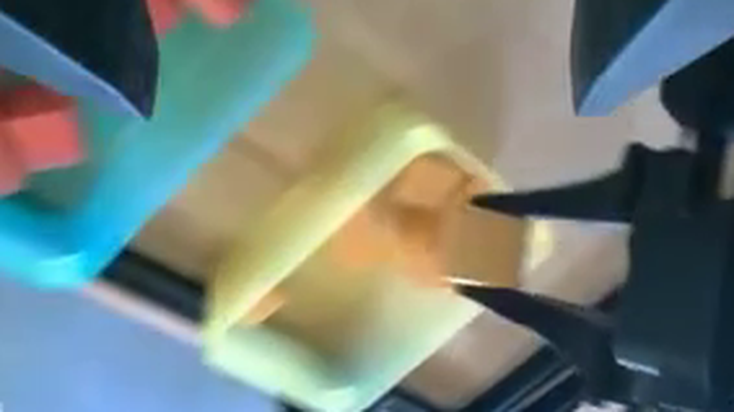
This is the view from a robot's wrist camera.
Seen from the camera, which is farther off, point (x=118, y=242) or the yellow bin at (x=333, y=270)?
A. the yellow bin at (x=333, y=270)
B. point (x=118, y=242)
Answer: A. the yellow bin at (x=333, y=270)
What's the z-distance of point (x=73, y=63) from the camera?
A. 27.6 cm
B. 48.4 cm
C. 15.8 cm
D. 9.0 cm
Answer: D. 9.0 cm
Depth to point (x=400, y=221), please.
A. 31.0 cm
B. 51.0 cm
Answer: B. 51.0 cm
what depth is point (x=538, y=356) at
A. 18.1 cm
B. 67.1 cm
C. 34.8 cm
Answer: B. 67.1 cm
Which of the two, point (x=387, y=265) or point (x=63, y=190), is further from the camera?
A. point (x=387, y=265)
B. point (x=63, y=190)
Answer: A. point (x=387, y=265)
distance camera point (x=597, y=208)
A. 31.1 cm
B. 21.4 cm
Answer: A. 31.1 cm
